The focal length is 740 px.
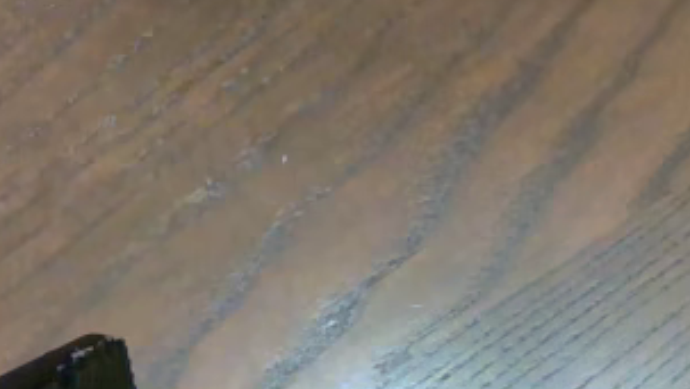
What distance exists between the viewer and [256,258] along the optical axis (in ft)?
0.647

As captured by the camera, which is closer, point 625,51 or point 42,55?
point 625,51

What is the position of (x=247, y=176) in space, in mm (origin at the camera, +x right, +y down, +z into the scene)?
(-24, -5, 193)

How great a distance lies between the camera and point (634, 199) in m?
0.180

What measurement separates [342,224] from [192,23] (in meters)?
0.062

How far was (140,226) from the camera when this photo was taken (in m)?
0.200

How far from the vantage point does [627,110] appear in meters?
0.176

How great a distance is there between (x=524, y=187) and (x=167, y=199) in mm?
90

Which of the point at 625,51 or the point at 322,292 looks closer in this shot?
the point at 625,51

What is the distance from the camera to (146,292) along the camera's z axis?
0.666ft

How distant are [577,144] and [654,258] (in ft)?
0.119

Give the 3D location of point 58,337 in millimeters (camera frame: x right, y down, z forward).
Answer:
(-72, 36, 209)

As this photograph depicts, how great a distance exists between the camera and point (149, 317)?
0.669 feet

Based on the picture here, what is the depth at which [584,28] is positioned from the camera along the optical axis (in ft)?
0.571

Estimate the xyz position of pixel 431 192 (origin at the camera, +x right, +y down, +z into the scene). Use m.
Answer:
(0.022, -0.001, 0.187)

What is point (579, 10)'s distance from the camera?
17.3 centimetres

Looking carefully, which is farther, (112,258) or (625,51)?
(112,258)

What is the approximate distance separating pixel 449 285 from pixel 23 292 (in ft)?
0.357

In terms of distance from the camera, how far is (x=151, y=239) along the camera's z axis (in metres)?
0.200

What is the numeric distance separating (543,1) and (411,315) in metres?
0.087

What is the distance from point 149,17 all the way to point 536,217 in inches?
4.26
